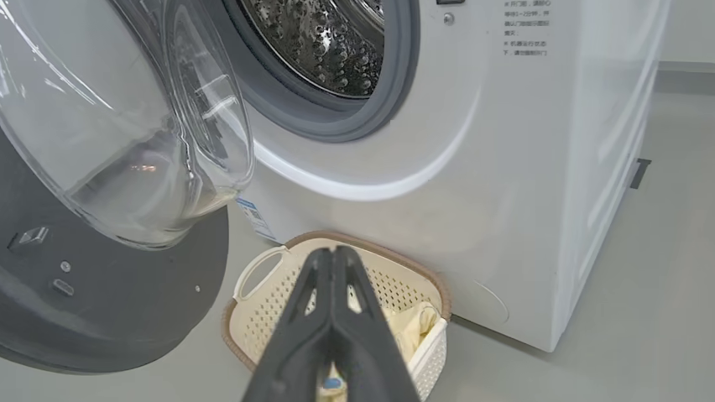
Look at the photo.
(1) How far into the scene is point (121, 344), counting from the camera?
A) 128 mm B) 616 mm C) 280 mm
Solution: C
(2) How far into the scene is the basket at (270, 300), counting from the camera?
A) 2482 mm B) 629 mm C) 1250 mm D) 4929 mm
Solution: B
(3) How far into the scene is point (129, 96), counting from the camera?
A) 291 mm B) 150 mm
Solution: A
(4) How far into the scene is point (435, 32), counting from the camera?
A) 670 mm B) 338 mm
Solution: B
(5) How far into the scene is point (212, 110), counting from the camera?
A) 170 mm B) 363 mm
Solution: B
(6) How far into the scene is point (533, 337), counting from the camera?
A) 531 mm B) 313 mm
Solution: A
(7) Which is further into the scene, point (592, 70) or point (674, 344)?
A) point (674, 344) B) point (592, 70)
Solution: A
(8) distance point (533, 337) and the basket at (270, 300)
A) 534 mm B) 364 mm
Solution: B
